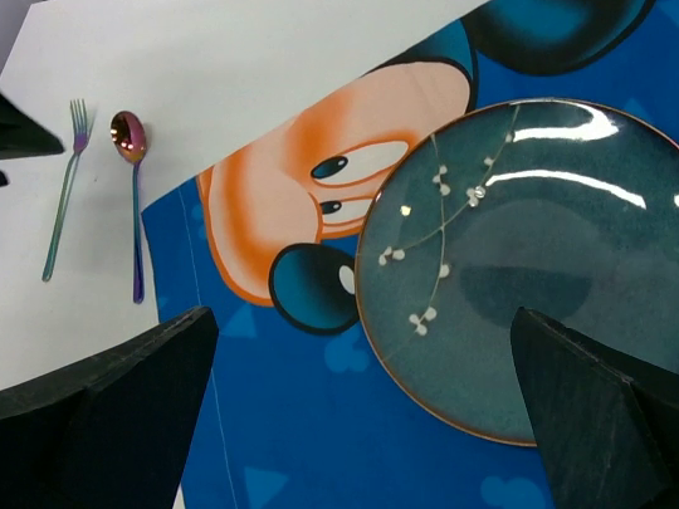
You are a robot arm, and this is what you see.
The camera depth at the fork seen at (x=63, y=194) is 559 mm.
The camera depth at the mat seen at (x=340, y=451) is 325 mm.
The camera depth at the plate seen at (x=553, y=264) is 296 mm.
The camera depth at the spot at pixel (x=443, y=360) is 301 mm.
The camera depth at the spot at pixel (x=94, y=167) is 549 mm.
